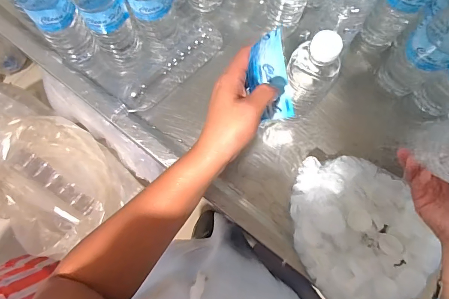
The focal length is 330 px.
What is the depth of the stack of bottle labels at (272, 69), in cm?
35.9
